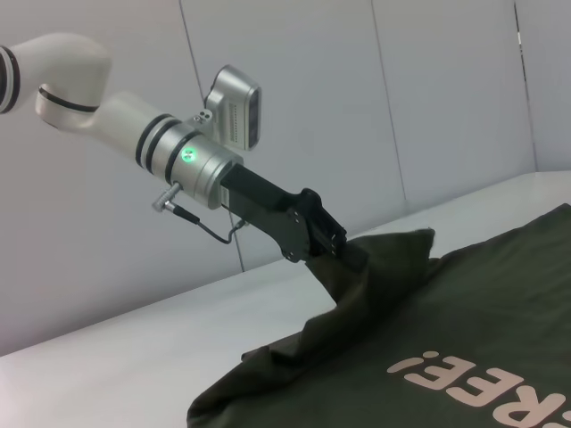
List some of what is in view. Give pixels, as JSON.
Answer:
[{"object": "fabric", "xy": [375, 254]}]

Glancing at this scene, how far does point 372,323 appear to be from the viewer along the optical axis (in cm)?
57.6

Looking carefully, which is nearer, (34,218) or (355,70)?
(34,218)

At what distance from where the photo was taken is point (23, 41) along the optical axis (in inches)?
32.03

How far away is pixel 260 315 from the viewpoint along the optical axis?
2.317 feet

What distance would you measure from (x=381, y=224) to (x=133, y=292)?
0.518 metres

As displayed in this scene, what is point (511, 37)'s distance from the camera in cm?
126.7

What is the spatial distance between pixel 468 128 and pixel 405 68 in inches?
8.52

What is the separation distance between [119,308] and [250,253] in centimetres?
24.3

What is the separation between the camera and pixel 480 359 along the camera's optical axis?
18.55 inches

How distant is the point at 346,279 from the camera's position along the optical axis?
0.562 m

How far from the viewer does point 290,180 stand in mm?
1027

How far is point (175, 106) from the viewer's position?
3.017 feet

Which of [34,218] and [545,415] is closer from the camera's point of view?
[545,415]

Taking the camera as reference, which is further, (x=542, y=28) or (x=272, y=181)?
(x=542, y=28)

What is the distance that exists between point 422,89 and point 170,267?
0.652 metres

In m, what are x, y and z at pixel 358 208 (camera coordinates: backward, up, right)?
(-1.103, 0.015, 0.138)

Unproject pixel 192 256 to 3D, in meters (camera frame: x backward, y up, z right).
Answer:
(-0.941, -0.071, -0.171)
